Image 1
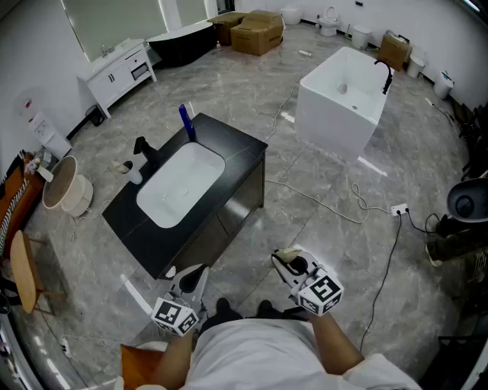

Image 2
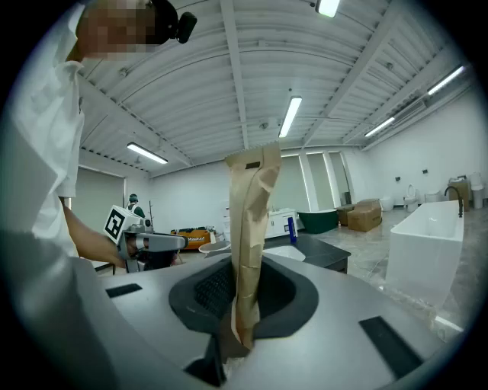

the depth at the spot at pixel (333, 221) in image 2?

2.85 m

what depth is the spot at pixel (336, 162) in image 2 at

3.69 m

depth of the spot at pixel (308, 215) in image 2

2.91 m

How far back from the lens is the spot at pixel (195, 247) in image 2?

2.89 m

